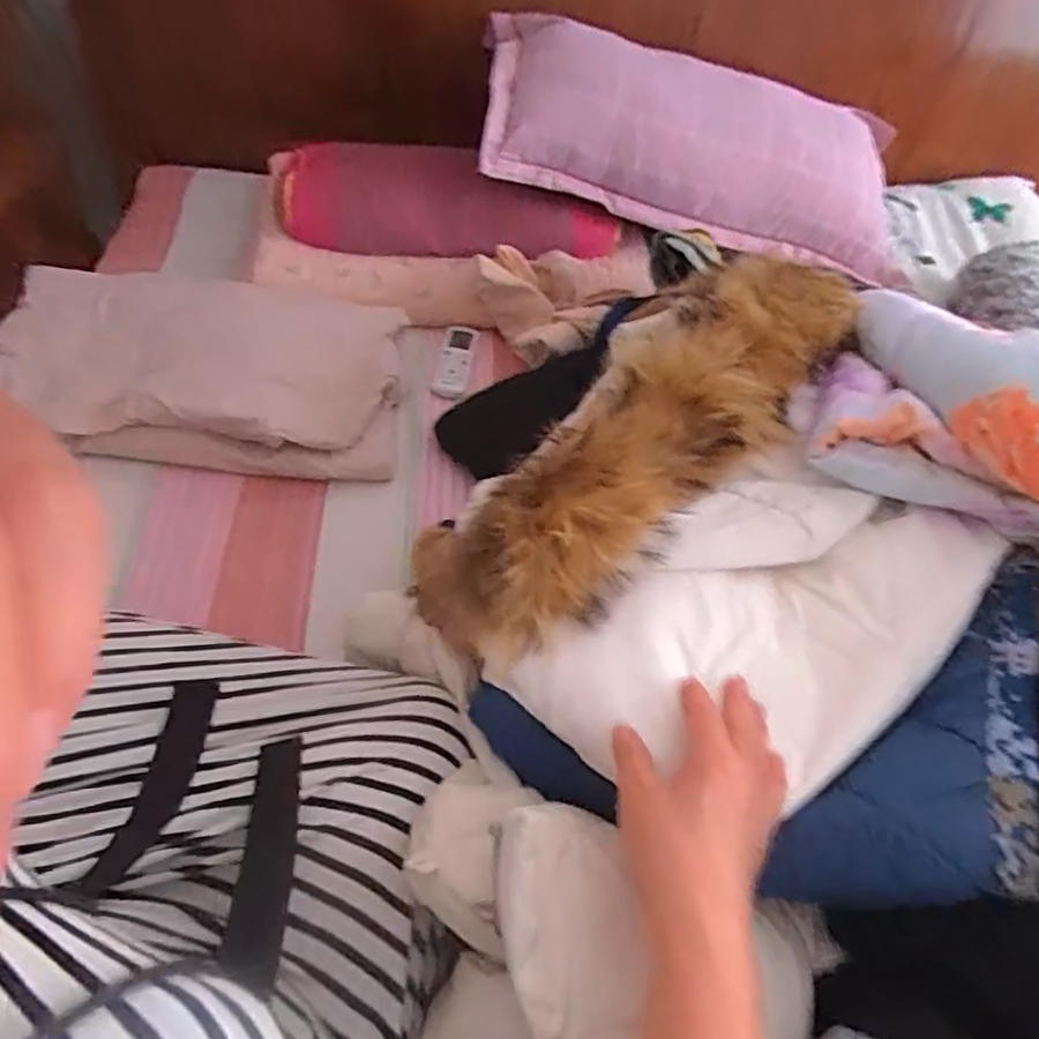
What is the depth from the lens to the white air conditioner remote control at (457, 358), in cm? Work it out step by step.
Edges: (463, 326), (447, 399)
True size parallel to the image plane ~ 10.6 cm
Size in pixels = sqrt((463 - 447)**2 + (399 - 326)**2) = 75 px
Focal length ~ 670 px
Depth = focal length * true size / size in pixels = 670 * 10.6 / 75 = 94.7 cm
